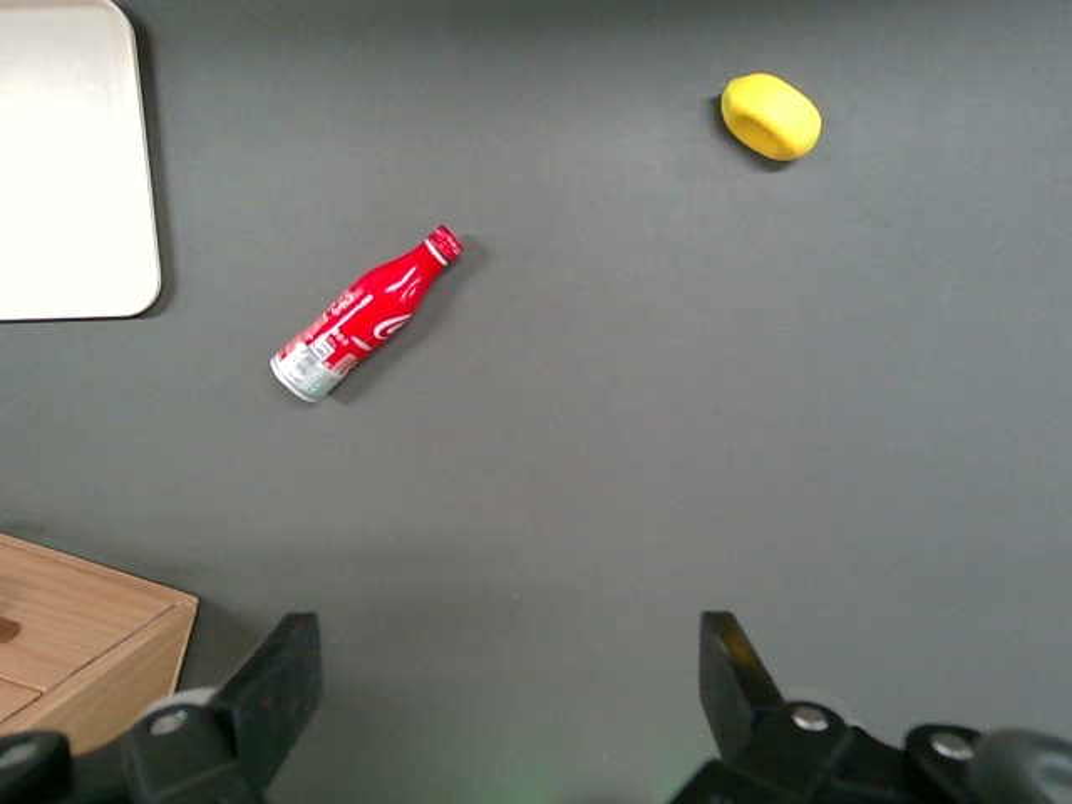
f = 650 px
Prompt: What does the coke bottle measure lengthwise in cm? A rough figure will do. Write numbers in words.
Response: Nineteen centimetres

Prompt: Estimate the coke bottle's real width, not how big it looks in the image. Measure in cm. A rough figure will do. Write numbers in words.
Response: Five centimetres

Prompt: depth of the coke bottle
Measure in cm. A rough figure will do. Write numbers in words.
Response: Fifty-two centimetres

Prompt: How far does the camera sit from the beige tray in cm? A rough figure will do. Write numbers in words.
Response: Fifty-six centimetres

